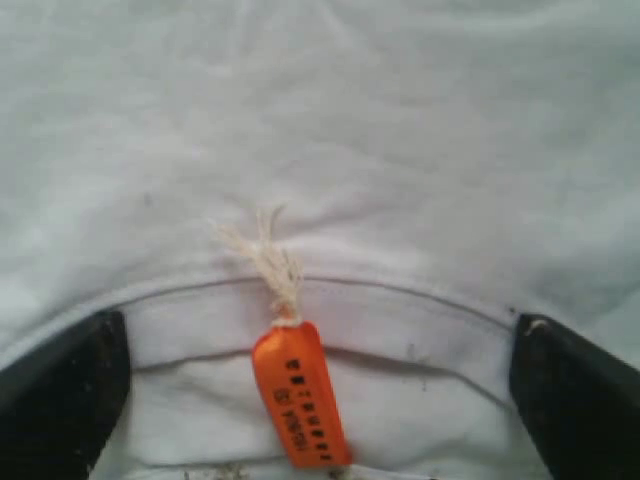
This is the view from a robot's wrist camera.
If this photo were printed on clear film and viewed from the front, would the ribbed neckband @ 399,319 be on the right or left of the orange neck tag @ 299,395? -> right
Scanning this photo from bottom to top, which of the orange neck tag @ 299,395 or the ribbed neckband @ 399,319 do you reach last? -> the ribbed neckband
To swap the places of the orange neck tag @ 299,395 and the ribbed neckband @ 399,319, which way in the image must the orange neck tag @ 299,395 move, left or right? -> right
